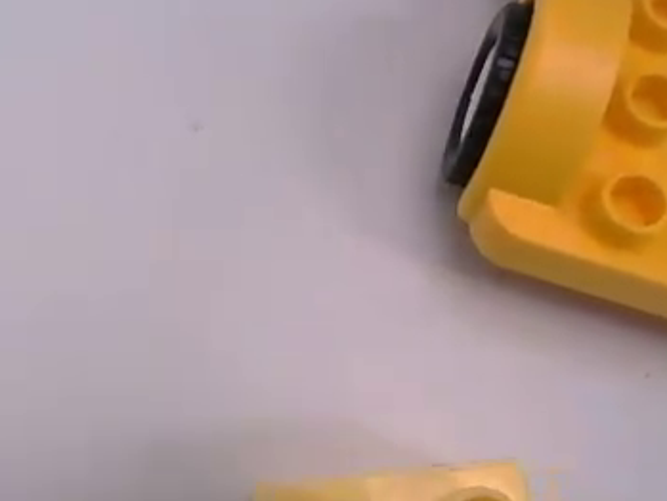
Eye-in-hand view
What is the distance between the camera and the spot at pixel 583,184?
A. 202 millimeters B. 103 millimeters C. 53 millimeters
B.
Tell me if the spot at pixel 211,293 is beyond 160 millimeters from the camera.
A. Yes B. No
B.
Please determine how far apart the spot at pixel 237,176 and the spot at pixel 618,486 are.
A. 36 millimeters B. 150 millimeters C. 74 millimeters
C.
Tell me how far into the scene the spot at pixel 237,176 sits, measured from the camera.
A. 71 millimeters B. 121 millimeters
B.
